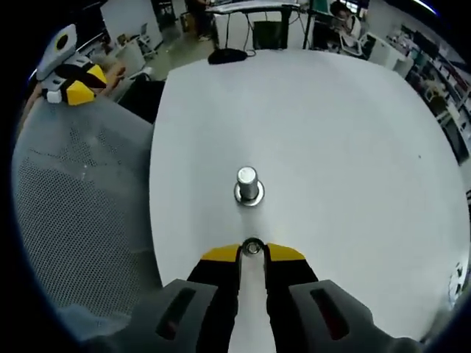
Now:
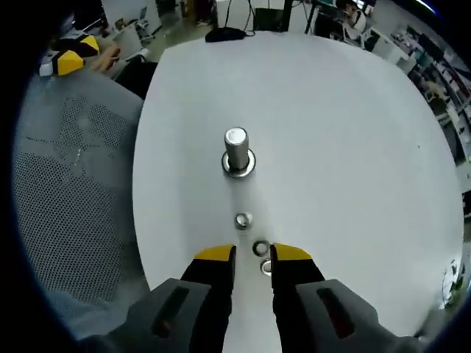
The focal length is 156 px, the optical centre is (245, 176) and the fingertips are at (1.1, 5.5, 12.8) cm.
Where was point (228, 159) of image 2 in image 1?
[239, 190]
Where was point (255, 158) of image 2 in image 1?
[263, 188]
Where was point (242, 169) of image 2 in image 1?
[252, 199]
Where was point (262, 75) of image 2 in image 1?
[266, 100]
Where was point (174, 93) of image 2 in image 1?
[183, 120]
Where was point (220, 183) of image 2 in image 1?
[232, 209]
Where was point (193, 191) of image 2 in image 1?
[207, 216]
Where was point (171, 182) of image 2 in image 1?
[186, 207]
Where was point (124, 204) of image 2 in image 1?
[137, 216]
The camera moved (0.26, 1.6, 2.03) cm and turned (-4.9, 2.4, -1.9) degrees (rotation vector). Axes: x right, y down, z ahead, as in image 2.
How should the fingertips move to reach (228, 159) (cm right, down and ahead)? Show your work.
Same point in image 1: (239, 190)
Lens distortion: too large to triangulate
Depth by eye: about 15.5 cm
Right of the camera = (x - centre x) * depth / focal length = (228 - 245) * 15.5 / 156 = -1.7 cm
Down from the camera = (y - centre y) * depth / focal length = (159 - 176) * 15.5 / 156 = -1.7 cm
From the fingertips = (right, down, depth) - fingertips = (-1.7, -1.7, 15.5) - (1.1, 5.5, 12.8) = (-2.8, -7.2, 2.7) cm
Would closing now pinch that exact spot? no
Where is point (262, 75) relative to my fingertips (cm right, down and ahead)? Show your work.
Same point in image 1: (266, 100)
Lens distortion: too large to triangulate
Depth by eye: about 24.1 cm
Right of the camera: about 3.0 cm
Down from the camera: about -18.5 cm
From the fingertips = (right, down, depth) - fingertips = (3.0, -18.5, 24.1) - (1.1, 5.5, 12.8) = (1.9, -24.0, 11.3) cm
Would closing now pinch that exact spot? no
